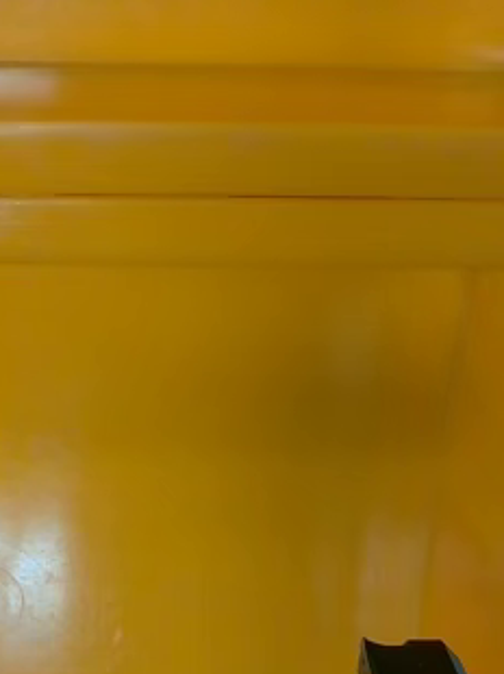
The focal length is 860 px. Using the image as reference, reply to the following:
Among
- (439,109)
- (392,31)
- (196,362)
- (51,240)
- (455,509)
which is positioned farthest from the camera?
(455,509)

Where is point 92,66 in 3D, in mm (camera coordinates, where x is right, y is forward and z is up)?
(-42, 218, 71)

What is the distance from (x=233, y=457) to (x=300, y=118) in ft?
0.419

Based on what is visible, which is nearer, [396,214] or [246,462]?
[396,214]

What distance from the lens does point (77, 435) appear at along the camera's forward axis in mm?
261

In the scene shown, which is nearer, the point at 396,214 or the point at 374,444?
the point at 396,214

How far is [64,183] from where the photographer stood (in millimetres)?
167

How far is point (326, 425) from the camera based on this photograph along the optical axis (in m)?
0.271

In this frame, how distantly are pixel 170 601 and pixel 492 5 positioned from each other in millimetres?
208

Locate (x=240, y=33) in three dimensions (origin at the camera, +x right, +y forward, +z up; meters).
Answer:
(-0.003, 0.221, 0.080)

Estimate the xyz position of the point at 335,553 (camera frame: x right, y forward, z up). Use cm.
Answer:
(2.7, 29.1, -7.1)

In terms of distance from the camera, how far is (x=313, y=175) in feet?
0.568

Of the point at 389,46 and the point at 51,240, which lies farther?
the point at 389,46

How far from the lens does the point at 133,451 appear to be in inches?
10.45

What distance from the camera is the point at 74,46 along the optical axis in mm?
216

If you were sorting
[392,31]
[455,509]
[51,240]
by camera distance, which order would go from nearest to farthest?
[51,240] → [392,31] → [455,509]

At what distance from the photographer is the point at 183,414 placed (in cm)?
26.3

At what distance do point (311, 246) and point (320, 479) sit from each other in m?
0.118

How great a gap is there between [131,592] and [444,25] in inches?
7.86

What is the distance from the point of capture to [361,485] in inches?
11.08

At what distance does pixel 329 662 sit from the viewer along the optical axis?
0.309m

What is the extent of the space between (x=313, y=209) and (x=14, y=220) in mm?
61

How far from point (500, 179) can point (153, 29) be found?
99 millimetres
